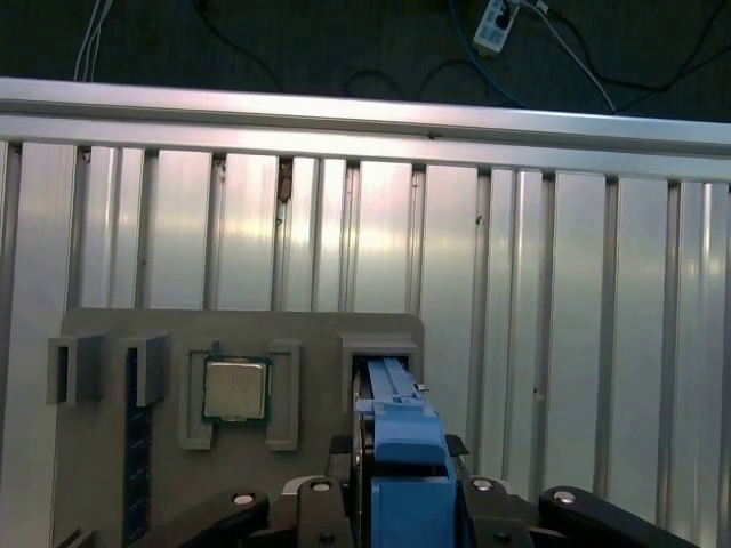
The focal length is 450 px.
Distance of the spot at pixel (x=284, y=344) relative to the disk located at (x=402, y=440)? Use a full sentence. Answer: The spot at pixel (x=284, y=344) lies at a distance from the disk located at (x=402, y=440) of about 5.7 in.
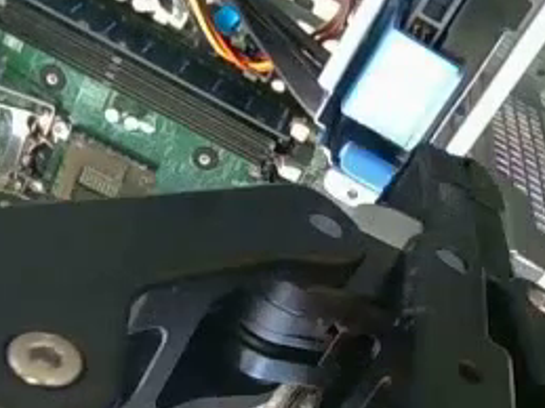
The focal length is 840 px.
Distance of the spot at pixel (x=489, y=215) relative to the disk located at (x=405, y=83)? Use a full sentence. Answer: The spot at pixel (x=489, y=215) lies at a distance from the disk located at (x=405, y=83) of about 2.9 in.
